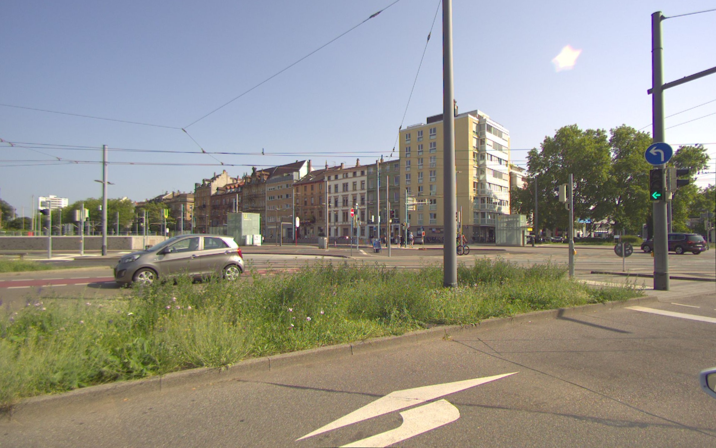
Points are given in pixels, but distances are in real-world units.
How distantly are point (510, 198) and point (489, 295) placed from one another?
66061 mm

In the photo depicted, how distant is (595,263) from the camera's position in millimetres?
17687

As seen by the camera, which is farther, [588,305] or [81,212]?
[81,212]

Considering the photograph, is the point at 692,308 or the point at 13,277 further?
the point at 13,277

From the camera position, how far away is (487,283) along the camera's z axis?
8.10m

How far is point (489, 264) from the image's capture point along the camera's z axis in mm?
9258

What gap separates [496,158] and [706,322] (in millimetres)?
73746

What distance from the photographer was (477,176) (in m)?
70.7

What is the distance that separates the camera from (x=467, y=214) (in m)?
67.4

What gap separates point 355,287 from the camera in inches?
282

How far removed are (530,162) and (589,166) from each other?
42.0ft

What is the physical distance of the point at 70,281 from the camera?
10548mm

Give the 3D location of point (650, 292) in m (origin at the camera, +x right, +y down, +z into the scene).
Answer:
(6.93, 1.52, 8.77)

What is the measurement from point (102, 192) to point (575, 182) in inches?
2601

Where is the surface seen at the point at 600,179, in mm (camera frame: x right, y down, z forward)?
(38770, -7298, 59350)

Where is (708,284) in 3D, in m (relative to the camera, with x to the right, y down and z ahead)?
(9.75, 1.55, 10.30)

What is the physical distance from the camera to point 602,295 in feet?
25.5

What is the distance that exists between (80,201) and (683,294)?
32584mm

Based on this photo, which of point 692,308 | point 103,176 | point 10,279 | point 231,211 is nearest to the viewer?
point 692,308

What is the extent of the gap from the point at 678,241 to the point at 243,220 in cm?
4539

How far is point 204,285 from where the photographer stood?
638cm

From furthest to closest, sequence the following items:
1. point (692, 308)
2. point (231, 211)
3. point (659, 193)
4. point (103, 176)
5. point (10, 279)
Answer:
1. point (659, 193)
2. point (231, 211)
3. point (103, 176)
4. point (10, 279)
5. point (692, 308)

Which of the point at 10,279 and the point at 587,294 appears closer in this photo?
the point at 587,294
